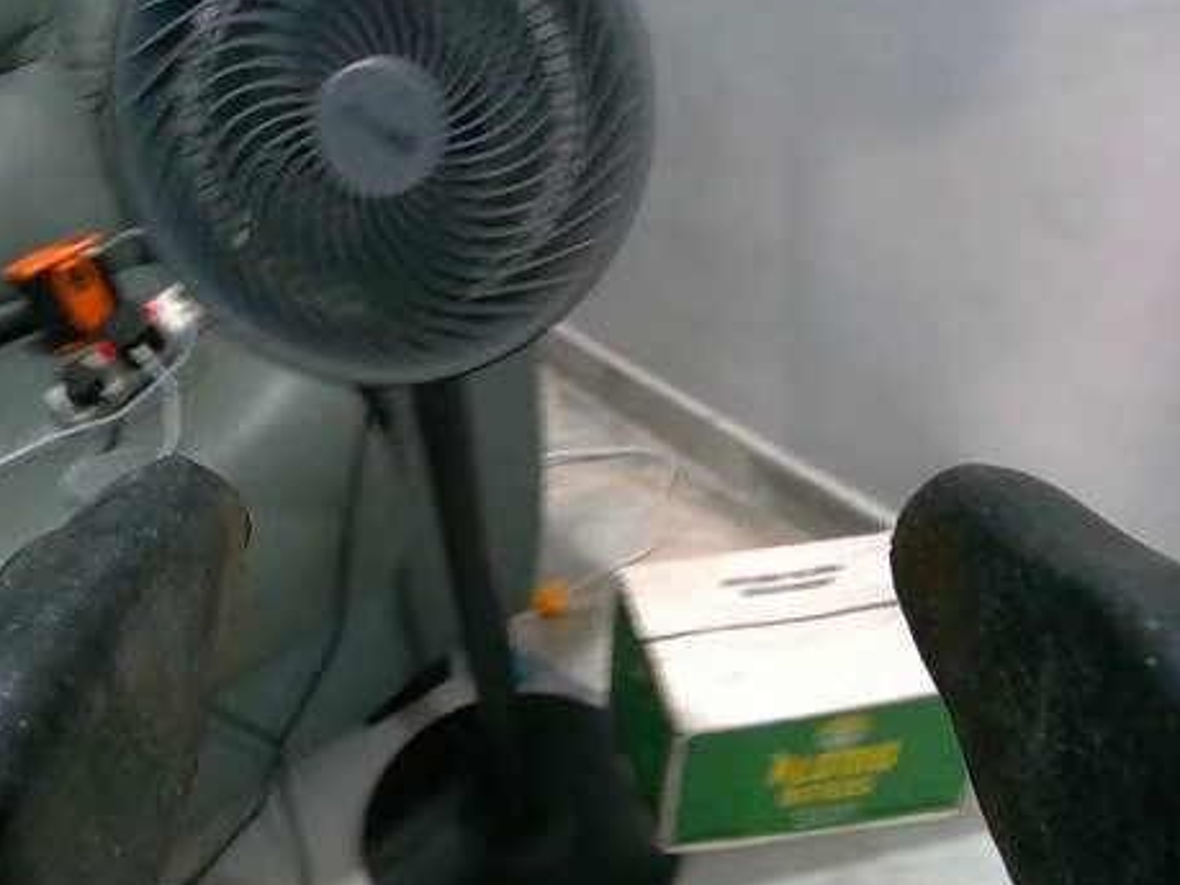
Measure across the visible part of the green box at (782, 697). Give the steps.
True size ≈ 25.2 cm
Edges: (762, 549), (801, 835)
Size in the image = √((801 - 762)² + (835 - 549)²) = 289 px
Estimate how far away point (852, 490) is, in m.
1.165
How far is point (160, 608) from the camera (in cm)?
8.0
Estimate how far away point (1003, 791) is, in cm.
8.3
